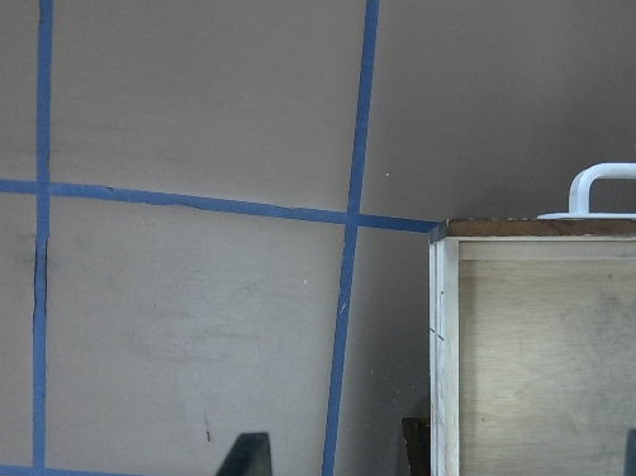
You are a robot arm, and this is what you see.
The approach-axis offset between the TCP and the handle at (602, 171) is 20 cm.
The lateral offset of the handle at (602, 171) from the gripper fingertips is 10 cm to the right.
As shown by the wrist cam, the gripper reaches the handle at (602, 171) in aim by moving up.
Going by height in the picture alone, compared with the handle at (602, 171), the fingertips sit lower.
